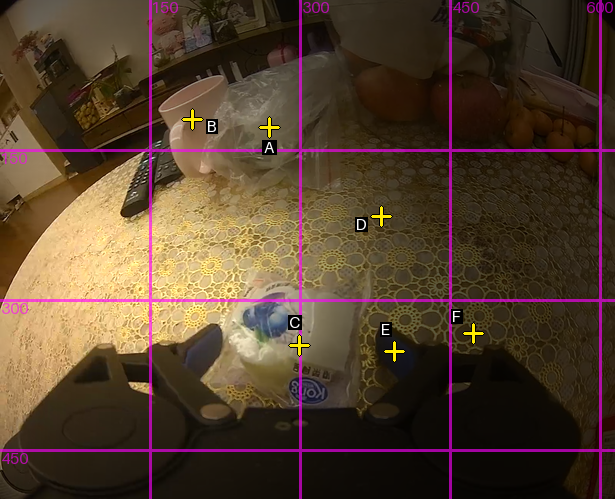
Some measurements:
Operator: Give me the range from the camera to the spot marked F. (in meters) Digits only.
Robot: 0.14
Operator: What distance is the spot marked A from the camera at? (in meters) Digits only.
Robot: 0.22
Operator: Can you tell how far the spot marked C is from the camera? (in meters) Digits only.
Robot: 0.11
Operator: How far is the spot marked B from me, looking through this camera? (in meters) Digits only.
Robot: 0.24
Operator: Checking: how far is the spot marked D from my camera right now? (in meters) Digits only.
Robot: 0.21
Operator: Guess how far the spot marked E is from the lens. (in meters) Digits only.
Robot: 0.11
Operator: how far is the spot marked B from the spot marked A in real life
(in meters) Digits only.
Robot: 0.09
